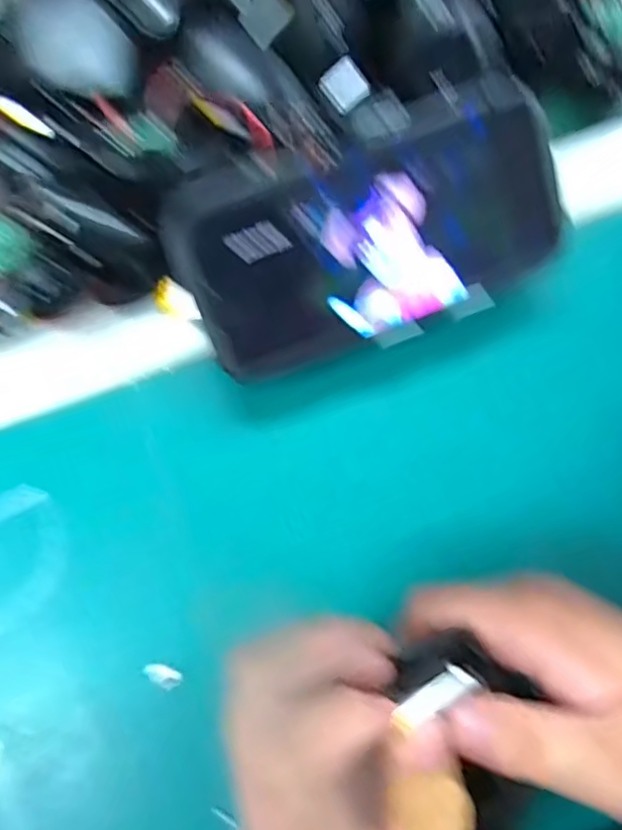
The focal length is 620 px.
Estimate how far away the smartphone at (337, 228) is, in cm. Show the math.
Opposite edges: (178, 282), (550, 138)
True size across the view ≈ 17.9 cm
Size in the image = √((550 - 178)² + (282 - 138)²) = 399 px
Distance = focal length · true size / size in the image = 620 · 17.9 / 399 = 27.8 cm
